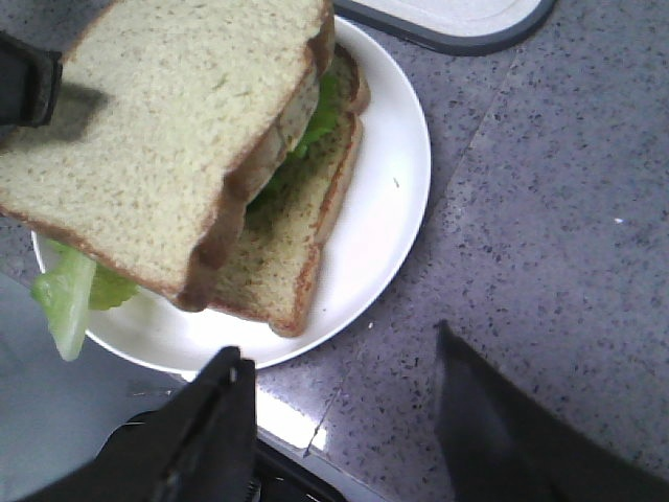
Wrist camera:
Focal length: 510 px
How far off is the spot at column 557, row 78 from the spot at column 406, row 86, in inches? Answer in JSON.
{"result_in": 3.1}
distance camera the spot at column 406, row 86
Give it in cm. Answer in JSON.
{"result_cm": 23.5}
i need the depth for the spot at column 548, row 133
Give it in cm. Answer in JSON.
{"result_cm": 24.3}
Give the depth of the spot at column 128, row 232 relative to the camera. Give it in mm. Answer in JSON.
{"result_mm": 173}
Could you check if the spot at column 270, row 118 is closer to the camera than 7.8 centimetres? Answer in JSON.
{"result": false}
